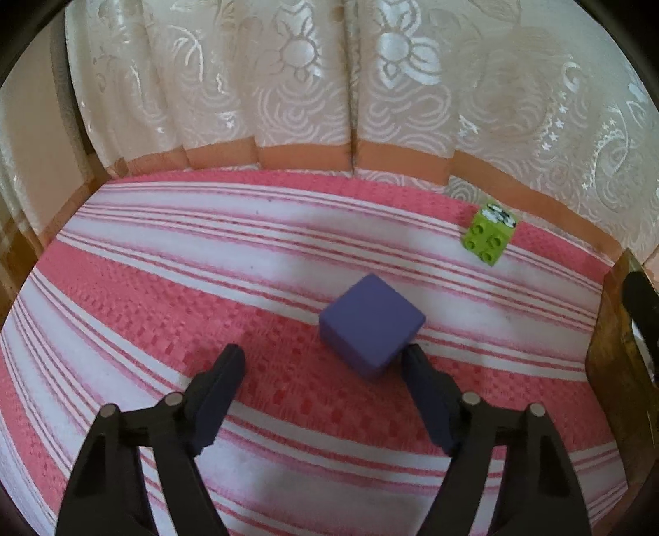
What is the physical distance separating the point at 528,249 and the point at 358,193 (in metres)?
0.171

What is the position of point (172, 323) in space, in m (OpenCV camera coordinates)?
(-0.091, 0.025, 0.132)

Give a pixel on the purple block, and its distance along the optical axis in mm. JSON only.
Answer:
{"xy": [371, 326], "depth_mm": 113}

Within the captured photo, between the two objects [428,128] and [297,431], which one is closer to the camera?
[297,431]

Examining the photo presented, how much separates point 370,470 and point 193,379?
0.084 meters

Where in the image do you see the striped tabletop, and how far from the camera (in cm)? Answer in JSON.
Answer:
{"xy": [165, 289], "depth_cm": 14.8}

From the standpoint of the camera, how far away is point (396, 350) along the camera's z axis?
0.346 feet

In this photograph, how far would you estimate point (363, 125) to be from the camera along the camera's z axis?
18.0 cm

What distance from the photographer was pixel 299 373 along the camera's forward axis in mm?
118

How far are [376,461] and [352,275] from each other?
0.350 ft

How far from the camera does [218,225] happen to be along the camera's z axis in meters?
0.186

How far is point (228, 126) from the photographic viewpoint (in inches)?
8.16

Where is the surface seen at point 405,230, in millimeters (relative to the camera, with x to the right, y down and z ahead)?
(64, -39, 182)

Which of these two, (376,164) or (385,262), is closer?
(385,262)

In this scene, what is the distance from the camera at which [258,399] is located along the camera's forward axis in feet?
0.356

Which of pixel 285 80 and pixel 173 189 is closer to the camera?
pixel 285 80

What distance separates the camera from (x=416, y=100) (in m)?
0.145

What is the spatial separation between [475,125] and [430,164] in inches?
2.60

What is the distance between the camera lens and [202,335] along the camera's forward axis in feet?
0.422
